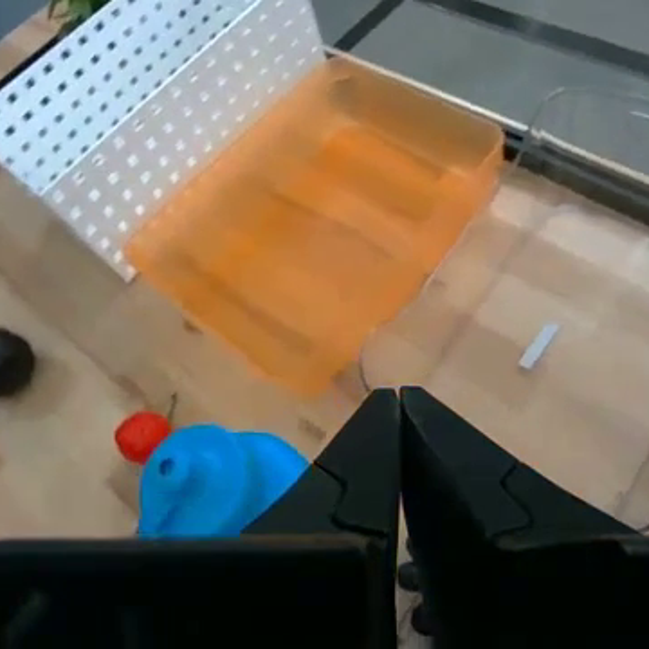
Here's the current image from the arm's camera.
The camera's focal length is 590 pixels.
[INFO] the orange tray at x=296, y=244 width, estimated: 26 centimetres
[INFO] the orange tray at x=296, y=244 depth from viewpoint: 50 centimetres
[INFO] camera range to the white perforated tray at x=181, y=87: 46 centimetres
